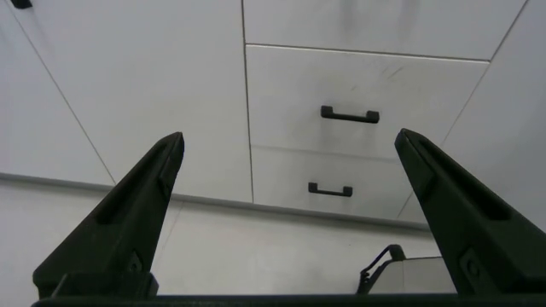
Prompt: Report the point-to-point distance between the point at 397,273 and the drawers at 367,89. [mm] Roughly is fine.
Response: 328

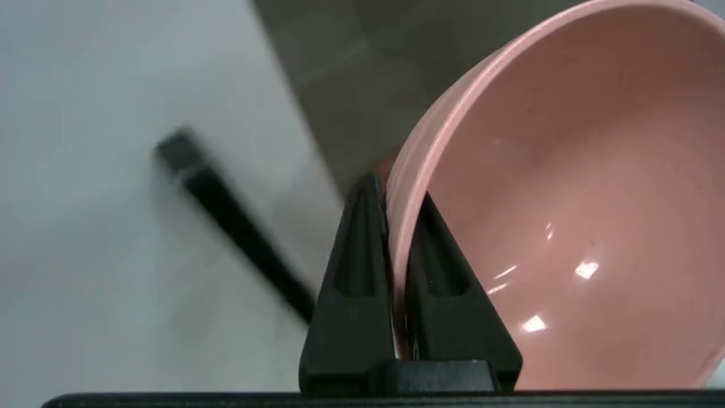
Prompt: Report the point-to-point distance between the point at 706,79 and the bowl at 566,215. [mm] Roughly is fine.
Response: 69

